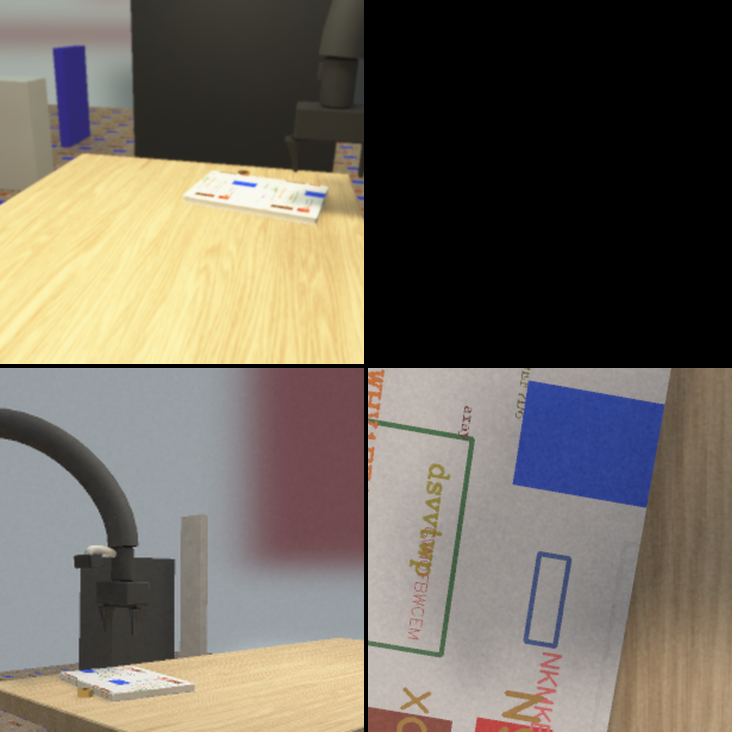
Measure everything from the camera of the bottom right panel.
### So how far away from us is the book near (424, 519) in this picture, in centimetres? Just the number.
17.3

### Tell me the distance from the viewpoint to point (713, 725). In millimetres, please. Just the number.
183

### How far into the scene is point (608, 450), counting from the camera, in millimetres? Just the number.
168

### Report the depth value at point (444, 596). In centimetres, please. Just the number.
17.5

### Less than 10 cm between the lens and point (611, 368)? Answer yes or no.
no

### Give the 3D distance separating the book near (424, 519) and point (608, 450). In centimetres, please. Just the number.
4.3

